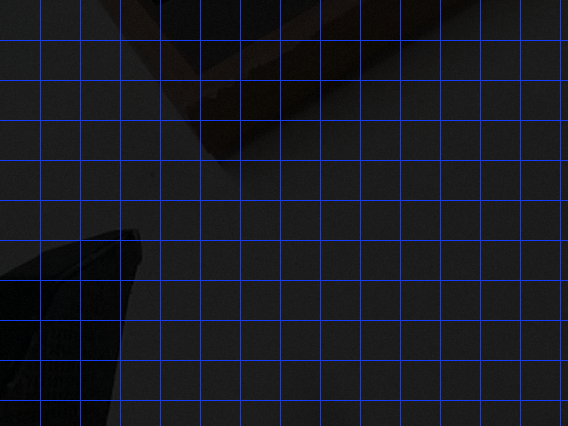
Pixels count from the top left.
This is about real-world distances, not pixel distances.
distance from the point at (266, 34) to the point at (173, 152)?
Close to 4.6 centimetres.
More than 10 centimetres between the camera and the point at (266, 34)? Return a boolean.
true
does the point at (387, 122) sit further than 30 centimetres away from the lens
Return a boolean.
false
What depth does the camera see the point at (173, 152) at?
Somewhere near 21.7 centimetres.
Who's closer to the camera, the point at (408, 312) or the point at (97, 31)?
The closer one is the point at (408, 312).
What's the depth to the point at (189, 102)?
It's about 19.4 centimetres away.
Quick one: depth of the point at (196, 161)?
Around 21.3 centimetres.
